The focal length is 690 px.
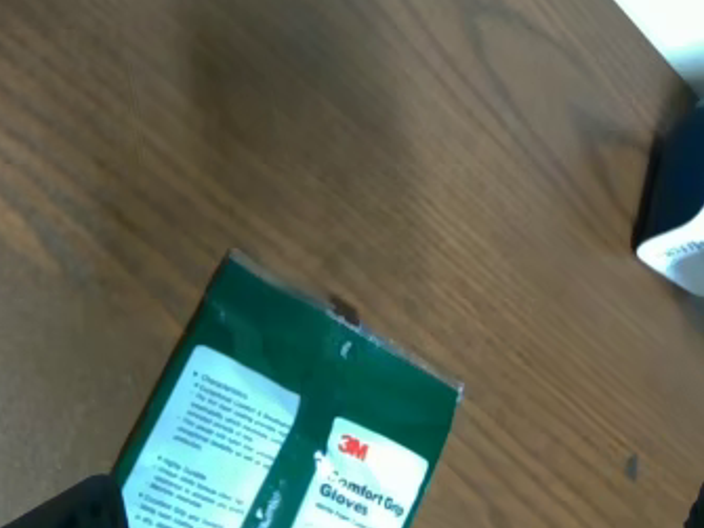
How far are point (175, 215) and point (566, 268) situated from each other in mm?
233

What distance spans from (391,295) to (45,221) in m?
0.160

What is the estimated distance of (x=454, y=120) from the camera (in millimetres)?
380

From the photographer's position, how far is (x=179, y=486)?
0.898 ft

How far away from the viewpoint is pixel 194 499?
275 mm

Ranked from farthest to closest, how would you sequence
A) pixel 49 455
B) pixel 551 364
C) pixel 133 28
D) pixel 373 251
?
pixel 551 364 > pixel 373 251 > pixel 133 28 > pixel 49 455

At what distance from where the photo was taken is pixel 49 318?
27.1 centimetres

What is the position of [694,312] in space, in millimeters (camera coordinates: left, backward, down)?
(-241, -462, 34)

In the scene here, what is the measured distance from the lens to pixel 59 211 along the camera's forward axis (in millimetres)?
278

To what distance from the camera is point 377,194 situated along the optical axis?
13.75 inches

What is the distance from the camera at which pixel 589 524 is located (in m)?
0.388

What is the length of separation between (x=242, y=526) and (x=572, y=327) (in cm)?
22.6

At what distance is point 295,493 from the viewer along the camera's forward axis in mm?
290

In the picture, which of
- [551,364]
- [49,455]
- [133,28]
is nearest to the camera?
[49,455]

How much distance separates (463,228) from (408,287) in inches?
1.96

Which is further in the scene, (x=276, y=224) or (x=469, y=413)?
(x=469, y=413)

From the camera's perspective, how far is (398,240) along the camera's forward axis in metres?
0.352

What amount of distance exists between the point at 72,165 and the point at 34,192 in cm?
1.8

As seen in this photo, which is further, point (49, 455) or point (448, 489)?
point (448, 489)

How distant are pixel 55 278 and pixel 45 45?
0.311 feet

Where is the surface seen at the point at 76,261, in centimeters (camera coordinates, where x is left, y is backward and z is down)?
(10.8, -27.8, -0.1)

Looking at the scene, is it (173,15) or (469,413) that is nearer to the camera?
(173,15)

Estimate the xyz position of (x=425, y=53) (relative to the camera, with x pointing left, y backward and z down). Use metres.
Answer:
(-0.041, -0.377, -0.116)
